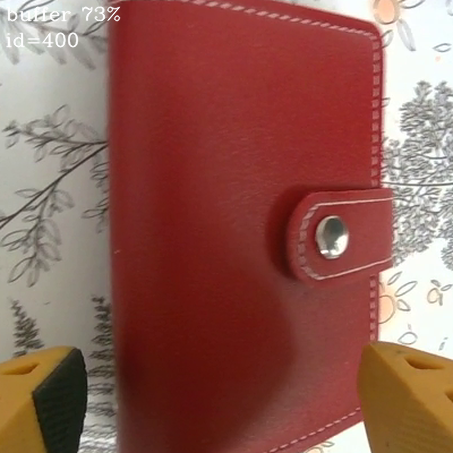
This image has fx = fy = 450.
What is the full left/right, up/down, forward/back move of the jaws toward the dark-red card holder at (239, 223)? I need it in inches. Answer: right by 0.2, then up by 1.0, then forward by 0.6
